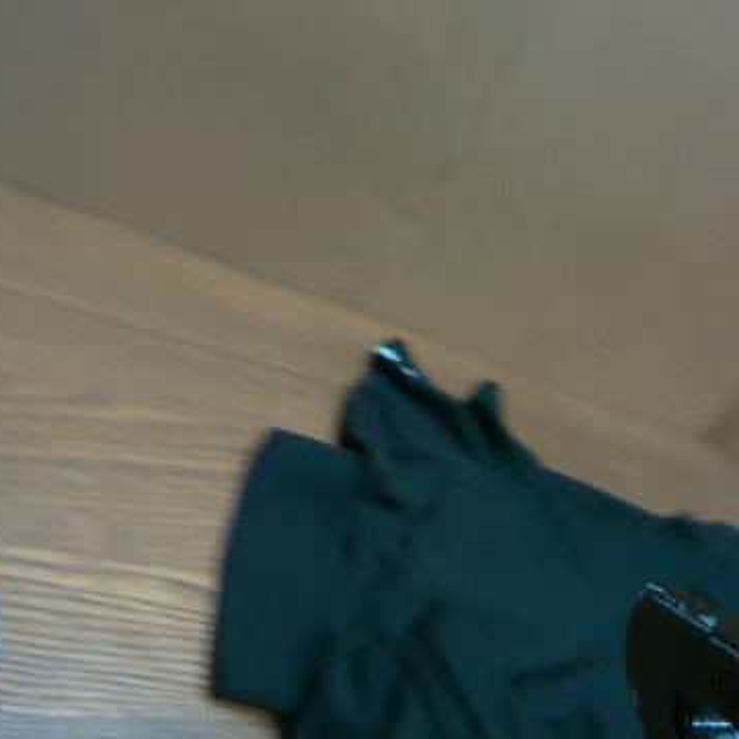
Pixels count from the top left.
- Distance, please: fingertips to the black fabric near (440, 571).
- 33.4 cm
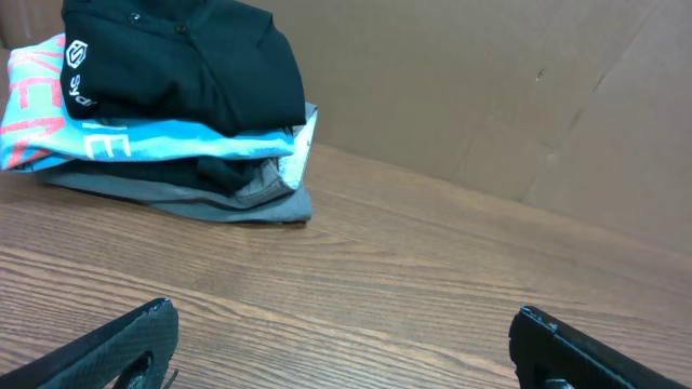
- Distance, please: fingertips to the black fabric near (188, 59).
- 29.8 cm
